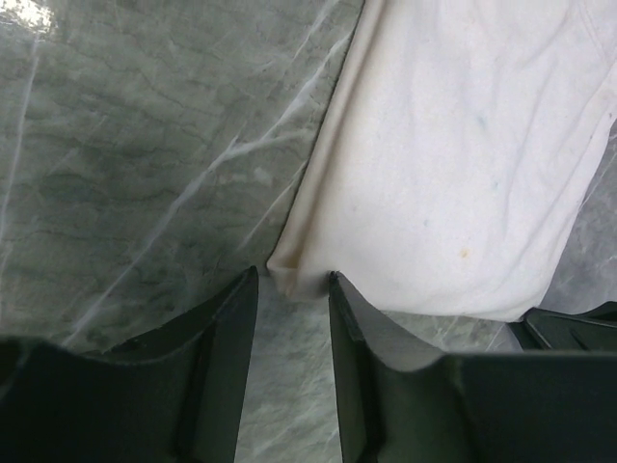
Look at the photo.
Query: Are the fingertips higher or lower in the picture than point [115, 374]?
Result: higher
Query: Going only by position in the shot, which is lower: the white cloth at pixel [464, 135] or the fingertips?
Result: the fingertips
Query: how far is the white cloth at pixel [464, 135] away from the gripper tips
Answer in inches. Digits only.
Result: 4.4
